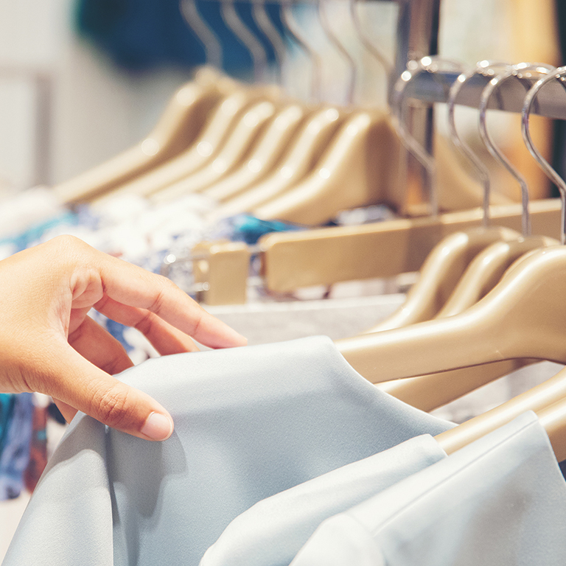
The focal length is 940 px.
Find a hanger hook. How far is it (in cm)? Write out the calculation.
Position in the image: (491, 142)
Edges: (505, 70), (523, 235)
Apparent size = √((523 − 505)² + (235 − 70)²) = 166 px
Physical size ≈ 10.0 cm
Depth = focal length × physical size ÷ apparent size = 940 × 10.0 ÷ 166 = 56.6 cm
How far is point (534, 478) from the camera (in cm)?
41.3
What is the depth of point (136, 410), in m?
0.425
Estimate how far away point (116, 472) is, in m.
0.440
